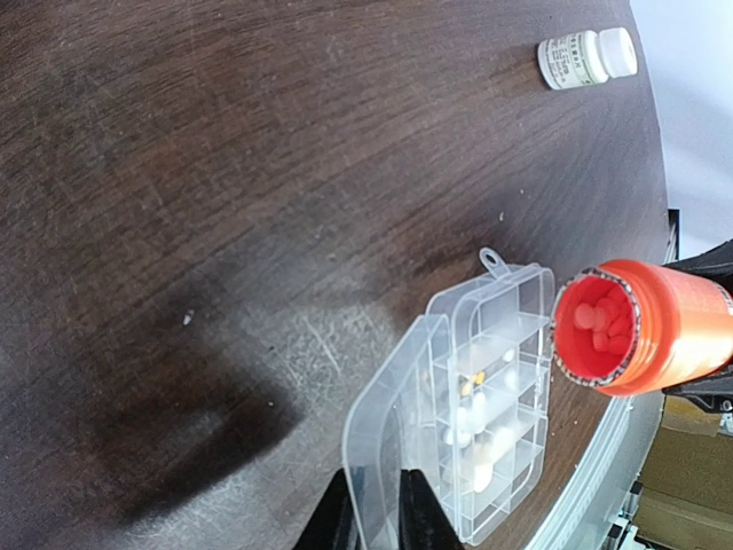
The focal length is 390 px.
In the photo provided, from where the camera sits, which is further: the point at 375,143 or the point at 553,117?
the point at 553,117

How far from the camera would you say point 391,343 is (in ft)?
0.416

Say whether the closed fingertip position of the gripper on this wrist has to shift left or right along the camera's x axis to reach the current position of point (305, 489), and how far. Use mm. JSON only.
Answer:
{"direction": "left", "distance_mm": 24}

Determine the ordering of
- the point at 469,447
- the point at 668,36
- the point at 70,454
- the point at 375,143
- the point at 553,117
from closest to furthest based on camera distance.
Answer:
the point at 70,454 → the point at 375,143 → the point at 469,447 → the point at 553,117 → the point at 668,36

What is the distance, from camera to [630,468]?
55.0cm

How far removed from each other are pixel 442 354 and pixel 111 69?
5.14 inches

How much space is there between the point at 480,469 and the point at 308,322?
0.119m

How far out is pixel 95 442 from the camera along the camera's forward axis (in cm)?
7.1

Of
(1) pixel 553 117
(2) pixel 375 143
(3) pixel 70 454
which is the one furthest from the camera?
(1) pixel 553 117

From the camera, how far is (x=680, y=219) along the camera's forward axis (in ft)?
1.637

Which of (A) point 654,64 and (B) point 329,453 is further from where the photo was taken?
(A) point 654,64

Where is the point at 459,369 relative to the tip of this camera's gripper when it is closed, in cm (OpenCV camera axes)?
(3.1, -2.1, 5.0)

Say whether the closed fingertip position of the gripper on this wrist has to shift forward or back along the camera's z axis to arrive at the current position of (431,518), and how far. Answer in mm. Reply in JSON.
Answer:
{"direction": "back", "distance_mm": 25}

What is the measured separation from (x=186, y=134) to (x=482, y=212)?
0.114m

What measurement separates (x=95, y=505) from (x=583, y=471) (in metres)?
0.393

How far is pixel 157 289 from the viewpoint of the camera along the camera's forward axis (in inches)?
3.11

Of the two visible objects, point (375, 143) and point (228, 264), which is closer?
point (228, 264)

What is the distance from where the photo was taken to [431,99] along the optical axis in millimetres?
126

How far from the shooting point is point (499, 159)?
0.509 feet

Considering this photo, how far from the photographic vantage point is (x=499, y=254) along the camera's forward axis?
16.2cm

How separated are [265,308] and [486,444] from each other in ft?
0.410

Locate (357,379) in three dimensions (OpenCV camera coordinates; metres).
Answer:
(-0.006, 0.030, 0.120)

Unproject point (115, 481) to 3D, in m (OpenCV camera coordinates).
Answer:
(-0.066, 0.049, 0.074)

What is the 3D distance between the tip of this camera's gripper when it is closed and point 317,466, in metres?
0.029

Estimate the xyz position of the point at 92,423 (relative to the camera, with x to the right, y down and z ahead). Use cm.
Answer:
(-6.7, 3.2, 7.0)

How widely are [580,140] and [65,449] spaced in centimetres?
28.5

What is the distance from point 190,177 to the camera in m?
0.080
